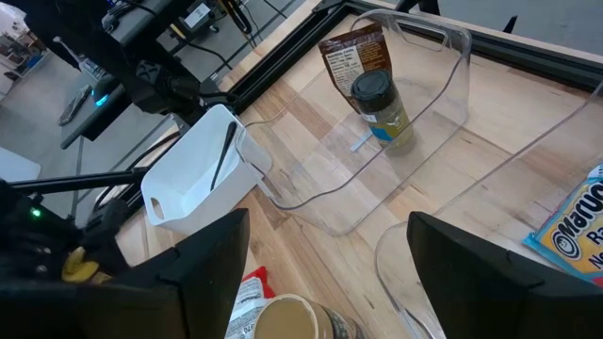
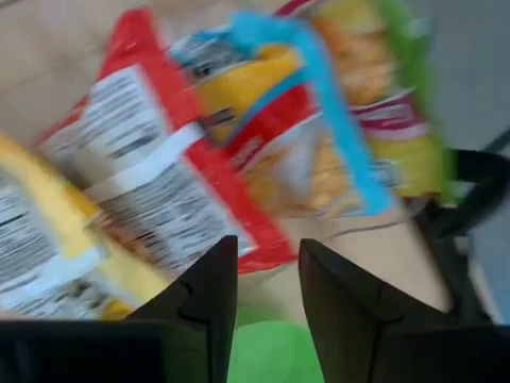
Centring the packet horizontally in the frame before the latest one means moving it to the left.
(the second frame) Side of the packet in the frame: left.
